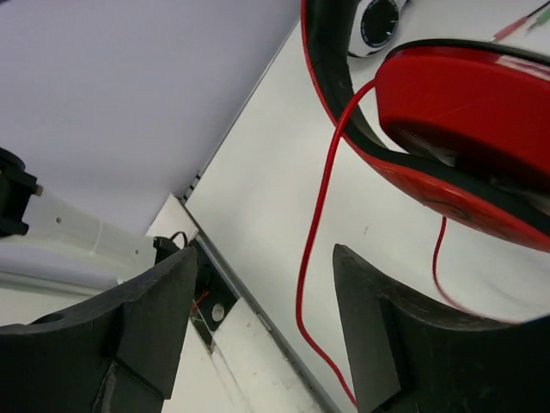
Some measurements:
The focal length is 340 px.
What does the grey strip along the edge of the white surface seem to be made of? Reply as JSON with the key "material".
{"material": "metal"}
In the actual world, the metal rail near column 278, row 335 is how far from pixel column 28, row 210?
340 mm
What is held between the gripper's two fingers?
Nothing; the fingers are apart
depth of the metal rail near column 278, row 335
475 mm
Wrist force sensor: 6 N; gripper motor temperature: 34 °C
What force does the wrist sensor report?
The wrist force sensor reports 6 N.
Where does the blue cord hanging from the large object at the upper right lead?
The cord is red, not blue; it runs down past the bottom edge
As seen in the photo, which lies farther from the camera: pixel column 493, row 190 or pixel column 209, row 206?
Pixel column 209, row 206
